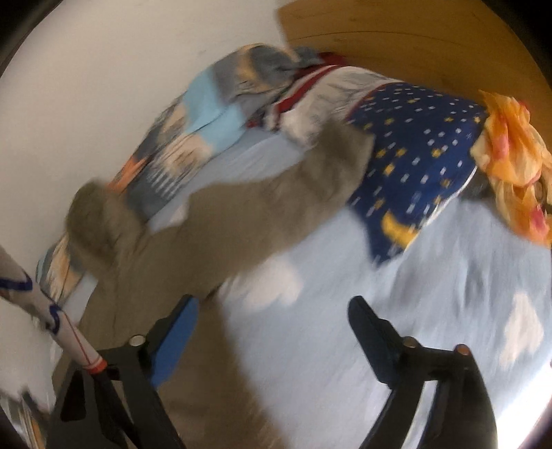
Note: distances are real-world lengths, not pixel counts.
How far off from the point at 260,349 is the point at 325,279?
12.9cm

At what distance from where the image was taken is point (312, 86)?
475 mm

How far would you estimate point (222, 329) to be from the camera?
288 mm

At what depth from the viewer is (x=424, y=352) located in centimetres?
5.6

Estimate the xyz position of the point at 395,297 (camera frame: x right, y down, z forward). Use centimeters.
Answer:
(15.5, 7.5, 23.1)

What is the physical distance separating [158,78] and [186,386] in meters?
1.10

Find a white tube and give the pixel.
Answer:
[52, 318]

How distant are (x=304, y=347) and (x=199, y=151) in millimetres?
525

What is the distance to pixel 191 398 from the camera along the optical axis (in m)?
0.20

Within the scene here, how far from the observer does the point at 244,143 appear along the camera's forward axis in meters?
0.62

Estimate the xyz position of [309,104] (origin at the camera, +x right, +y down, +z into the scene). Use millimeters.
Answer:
(95, -352, 475)

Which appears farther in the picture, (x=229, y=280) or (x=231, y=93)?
(x=231, y=93)

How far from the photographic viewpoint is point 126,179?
591mm

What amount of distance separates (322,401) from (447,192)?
328 millimetres

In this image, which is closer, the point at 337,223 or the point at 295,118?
the point at 337,223

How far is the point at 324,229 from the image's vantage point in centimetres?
33.2

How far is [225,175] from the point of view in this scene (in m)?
0.54

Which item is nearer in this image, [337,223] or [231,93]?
[337,223]
